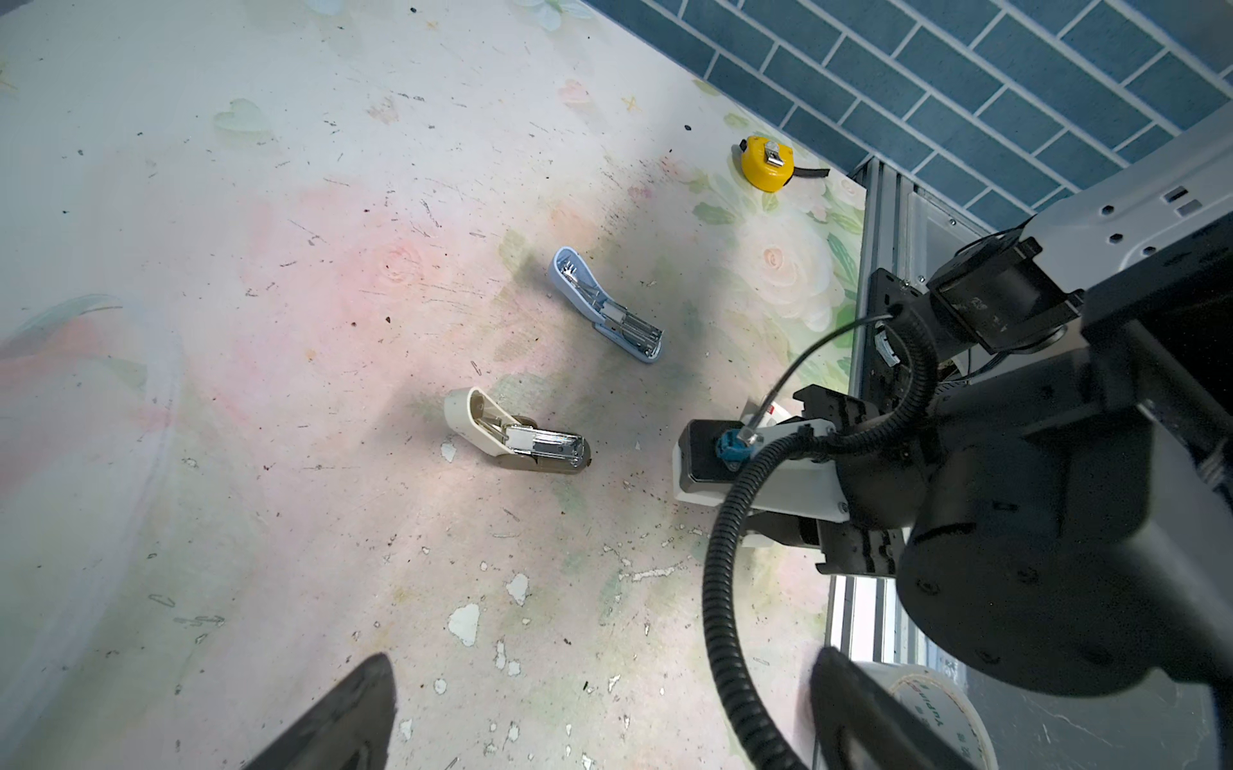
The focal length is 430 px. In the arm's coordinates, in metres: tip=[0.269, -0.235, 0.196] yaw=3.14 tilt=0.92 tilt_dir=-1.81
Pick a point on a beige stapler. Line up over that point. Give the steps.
Beige stapler: at (514, 434)
Going straight down, the gripper lands at: (503, 644)
Offset right in the image: about -0.005 m (measured in the arm's xy plane; from this camera angle, the point appears right of the landing spot)
Offset up in the image: about 0.117 m
Image right, in the arm's axes = (cos(yaw), sin(yaw)) = (cos(3.14), sin(3.14)) = (-1.000, 0.002)
Image up, in the arm's axes = (-sin(yaw), cos(yaw)) = (-0.002, -1.000)
Move = offset right * image right + offset up * image up = -0.005 * (-1.000, 0.002) + 0.117 * (-0.002, -1.000) = (0.005, -0.117) m
Goal = tip + move = (0.269, -0.235) + (0.005, -0.117) = (0.274, -0.352) m
Length of the move = sqrt(0.005^2 + (-0.117)^2) = 0.117 m
Lined up before the move (within 0.02 m)? 0.117 >= 0.02, so no
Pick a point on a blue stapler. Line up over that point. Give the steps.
Blue stapler: at (604, 310)
Going straight down, the gripper lands at: (503, 644)
Offset right in the image: about 0.059 m
Offset up in the image: about 0.224 m
Image right, in the arm's axes = (cos(yaw), sin(yaw)) = (cos(3.14), sin(3.14)) = (-1.000, 0.002)
Image up, in the arm's axes = (-sin(yaw), cos(yaw)) = (-0.002, -1.000)
Move = offset right * image right + offset up * image up = 0.059 * (-1.000, 0.002) + 0.224 * (-0.002, -1.000) = (-0.059, -0.224) m
Goal = tip + move = (0.269, -0.235) + (-0.059, -0.224) = (0.210, -0.459) m
Length of the move = sqrt((-0.059)^2 + (-0.224)^2) = 0.232 m
Lined up before the move (within 0.02 m)? 0.232 >= 0.02, so no
